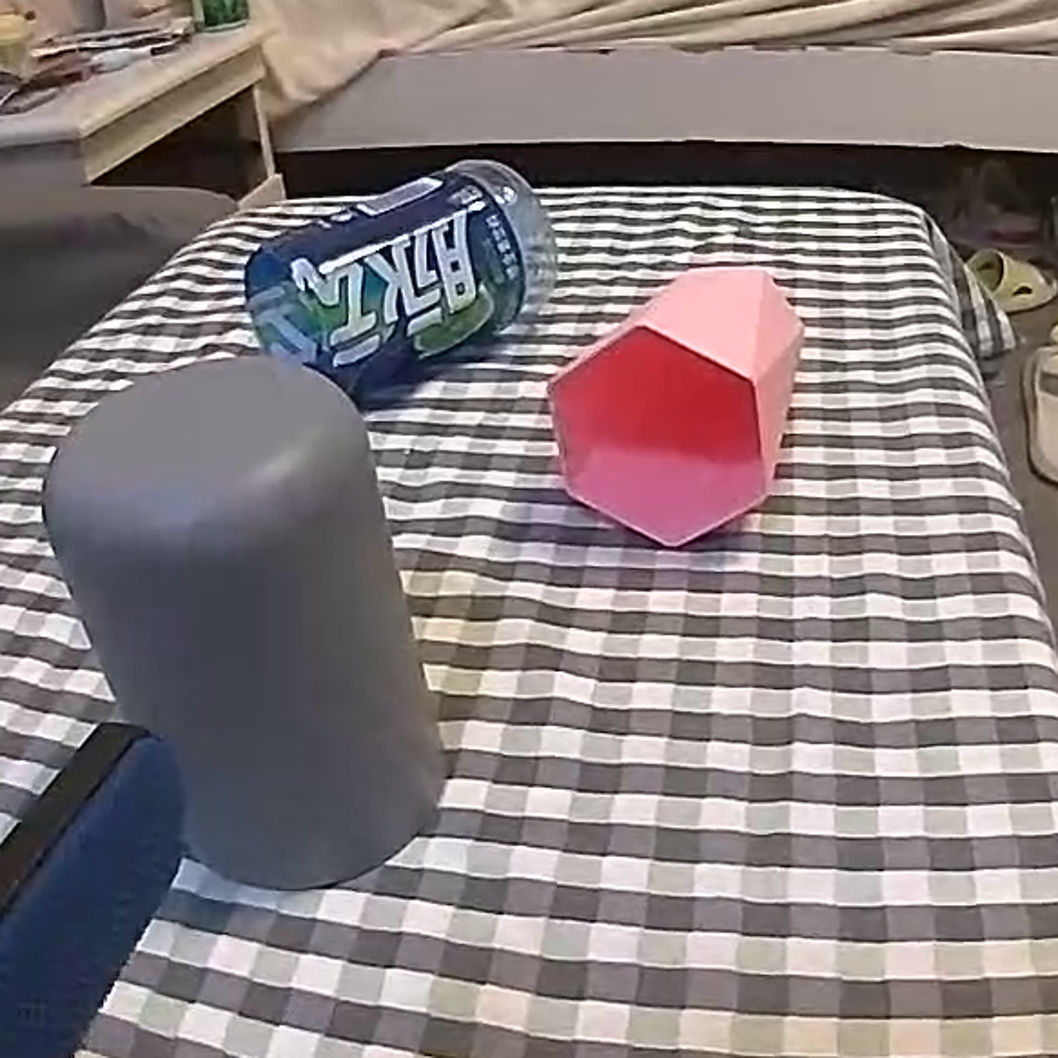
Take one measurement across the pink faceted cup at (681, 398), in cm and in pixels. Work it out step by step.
Real size ≈ 6.4 cm
Edges: (620, 323), (765, 500)
Size in the image = √((765 − 620)² + (500 − 323)²) = 229 px
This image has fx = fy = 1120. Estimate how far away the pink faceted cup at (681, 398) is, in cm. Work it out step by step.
Depth = focal length × real size ÷ size in the image = 1120 × 6.4 ÷ 229 = 31.3 cm
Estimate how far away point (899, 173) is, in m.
1.807
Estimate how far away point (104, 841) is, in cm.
8.6
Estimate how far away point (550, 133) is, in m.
1.536
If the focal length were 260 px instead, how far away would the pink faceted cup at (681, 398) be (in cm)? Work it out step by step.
Depth = focal length × real size ÷ size in the image = 260 × 6.4 ÷ 229 = 7.3 cm
